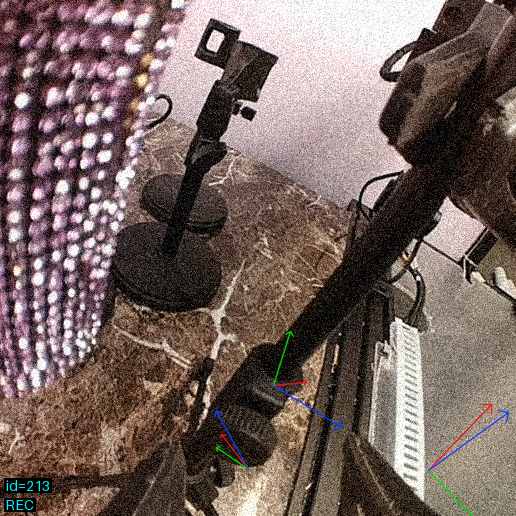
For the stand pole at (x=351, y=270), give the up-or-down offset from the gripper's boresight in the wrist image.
up by 5.0 centimeters
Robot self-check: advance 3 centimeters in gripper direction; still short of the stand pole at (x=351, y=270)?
no
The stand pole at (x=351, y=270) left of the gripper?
no
